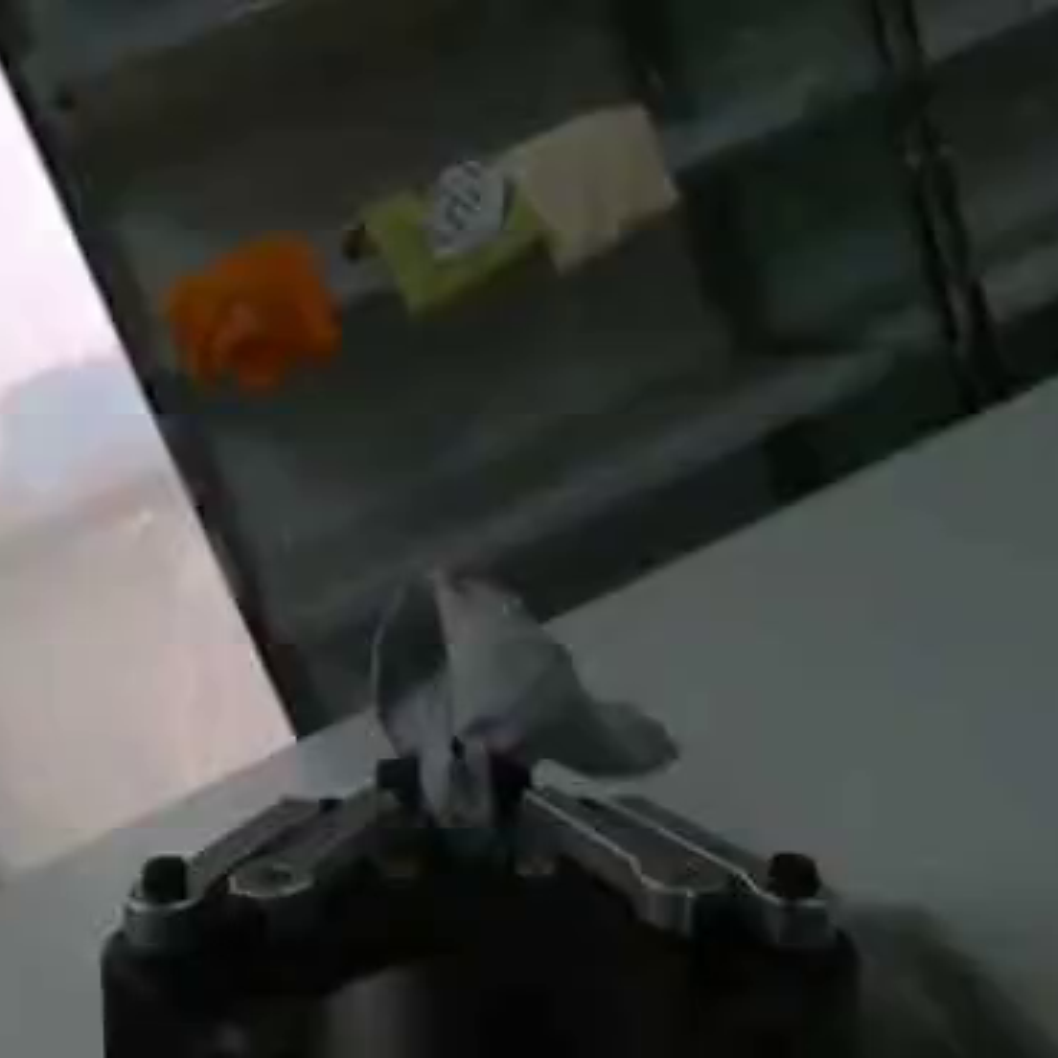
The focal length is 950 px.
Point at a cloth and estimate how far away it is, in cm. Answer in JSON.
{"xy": [590, 171], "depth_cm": 115.2}
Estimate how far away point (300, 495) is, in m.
1.515
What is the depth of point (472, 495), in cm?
136.4
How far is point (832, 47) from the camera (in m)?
1.165
